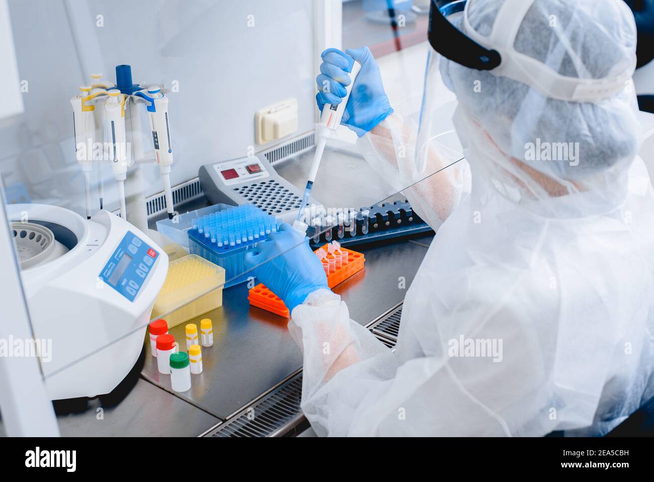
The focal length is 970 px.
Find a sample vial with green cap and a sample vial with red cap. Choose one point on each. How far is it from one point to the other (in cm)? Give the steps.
Sample vial with green cap: at (180, 372), depth ≈ 121.6 cm
Sample vial with red cap: at (165, 352), depth ≈ 124.2 cm
Offset in the image plane ≈ 3.2 cm
Depth offset = 124.2 - 121.6 = 2.6 cm
Distance = √(offset in the image plane² + depth offset²) = √(3.2² + 2.6²) = 4.1 cm
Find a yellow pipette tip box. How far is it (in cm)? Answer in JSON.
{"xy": [188, 289], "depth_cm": 126.0}
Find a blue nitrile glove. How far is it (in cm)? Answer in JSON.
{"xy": [362, 90], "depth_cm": 135.3}
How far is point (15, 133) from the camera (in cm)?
120.5
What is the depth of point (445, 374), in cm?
102.8
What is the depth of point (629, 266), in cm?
106.9
